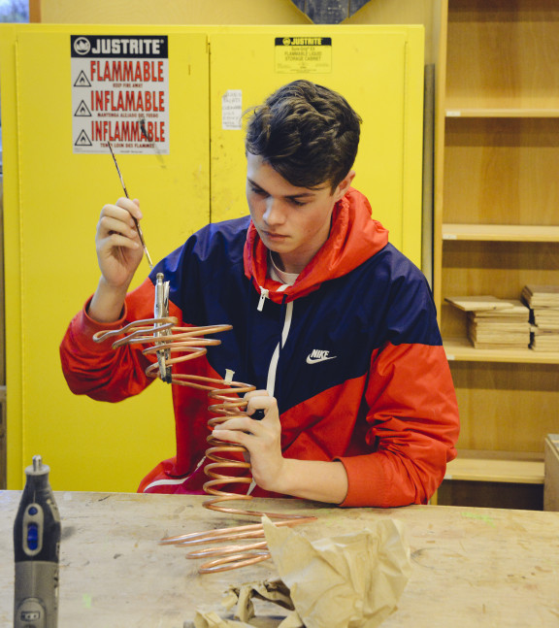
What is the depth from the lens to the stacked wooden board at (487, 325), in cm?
291.6
